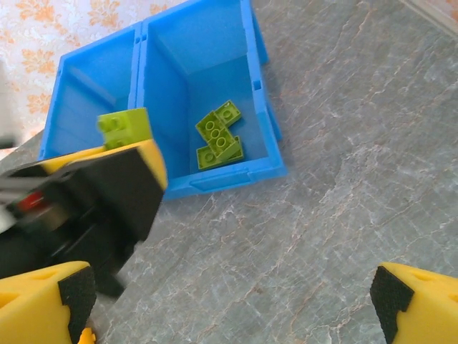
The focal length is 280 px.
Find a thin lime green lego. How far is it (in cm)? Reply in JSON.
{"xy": [123, 128], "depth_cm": 19.7}
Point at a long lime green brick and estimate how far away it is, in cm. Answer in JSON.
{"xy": [212, 129], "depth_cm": 36.9}
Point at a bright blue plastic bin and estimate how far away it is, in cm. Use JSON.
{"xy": [196, 55], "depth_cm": 43.8}
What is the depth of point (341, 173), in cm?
33.0
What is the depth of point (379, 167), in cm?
31.8
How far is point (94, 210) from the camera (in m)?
0.15
